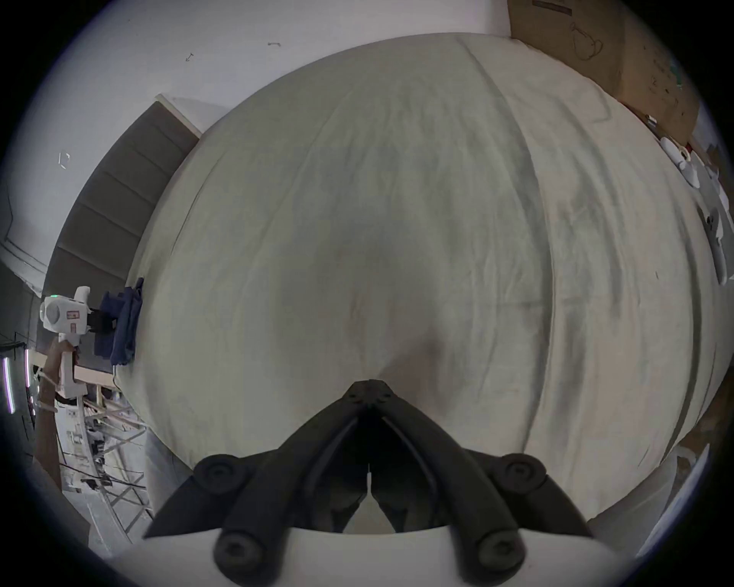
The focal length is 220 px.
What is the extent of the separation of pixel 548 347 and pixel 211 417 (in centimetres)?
26.8

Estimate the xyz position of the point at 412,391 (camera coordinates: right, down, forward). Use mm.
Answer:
(25, 54, 110)

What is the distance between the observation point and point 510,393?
9.2cm

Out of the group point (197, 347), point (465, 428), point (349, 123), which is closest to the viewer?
point (465, 428)

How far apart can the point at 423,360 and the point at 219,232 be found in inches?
10.29

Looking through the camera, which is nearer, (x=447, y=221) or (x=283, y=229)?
(x=447, y=221)

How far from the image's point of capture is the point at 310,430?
6.4 centimetres

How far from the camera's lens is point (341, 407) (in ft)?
0.26

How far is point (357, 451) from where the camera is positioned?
0.07 m

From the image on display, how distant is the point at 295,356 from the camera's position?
0.14 metres

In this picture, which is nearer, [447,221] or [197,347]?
[447,221]

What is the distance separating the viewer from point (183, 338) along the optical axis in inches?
7.53

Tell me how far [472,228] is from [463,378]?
0.09 meters

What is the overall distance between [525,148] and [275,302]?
251mm

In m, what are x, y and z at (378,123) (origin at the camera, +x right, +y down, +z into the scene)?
(0.013, -0.187, 0.191)

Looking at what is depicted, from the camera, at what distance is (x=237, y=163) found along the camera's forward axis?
27.6cm

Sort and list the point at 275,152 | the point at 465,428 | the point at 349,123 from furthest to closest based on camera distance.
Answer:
1. the point at 275,152
2. the point at 349,123
3. the point at 465,428

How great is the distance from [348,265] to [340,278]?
0.01 m

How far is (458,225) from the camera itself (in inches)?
5.09

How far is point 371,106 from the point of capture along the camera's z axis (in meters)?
0.21

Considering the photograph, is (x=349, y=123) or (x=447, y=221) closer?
(x=447, y=221)

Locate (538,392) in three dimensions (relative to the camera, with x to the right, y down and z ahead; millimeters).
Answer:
(93, 53, 86)

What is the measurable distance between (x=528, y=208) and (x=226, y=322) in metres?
0.26
